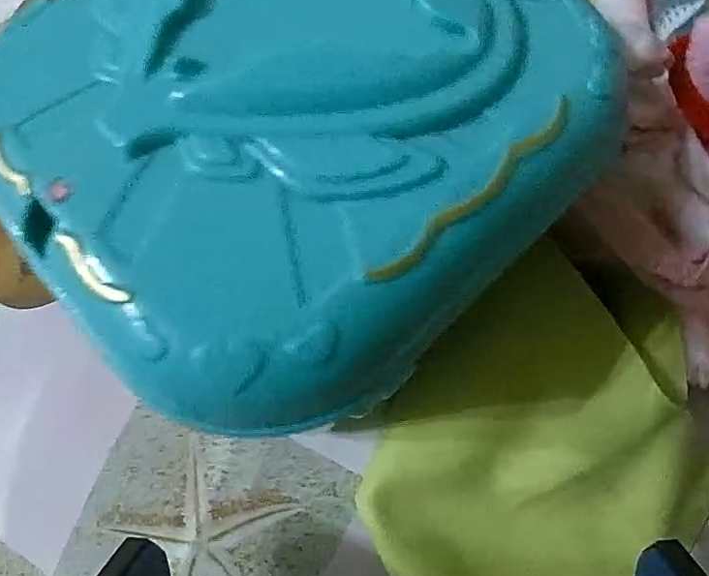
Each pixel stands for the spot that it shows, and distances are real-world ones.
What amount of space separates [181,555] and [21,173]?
0.343ft

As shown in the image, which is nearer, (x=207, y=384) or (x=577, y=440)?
(x=207, y=384)

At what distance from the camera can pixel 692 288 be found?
0.10 meters

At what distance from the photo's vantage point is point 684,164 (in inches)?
3.83

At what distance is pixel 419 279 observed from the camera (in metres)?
0.06

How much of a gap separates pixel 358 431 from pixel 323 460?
0.01 metres

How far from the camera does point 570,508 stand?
4.93 inches

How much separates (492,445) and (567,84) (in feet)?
0.28

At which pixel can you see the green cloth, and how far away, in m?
[537, 490], 0.125 m

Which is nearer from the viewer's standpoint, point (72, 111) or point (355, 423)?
point (72, 111)

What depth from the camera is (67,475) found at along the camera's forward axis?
0.14m

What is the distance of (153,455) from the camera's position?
14.1cm

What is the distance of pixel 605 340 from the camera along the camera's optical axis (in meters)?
0.11

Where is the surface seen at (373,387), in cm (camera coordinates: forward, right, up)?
(6.6, 0.2, -1.1)

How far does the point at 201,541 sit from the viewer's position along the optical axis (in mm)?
134

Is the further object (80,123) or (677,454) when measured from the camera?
(677,454)

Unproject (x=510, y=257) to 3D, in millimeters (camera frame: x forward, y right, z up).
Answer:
(71, 19, 4)
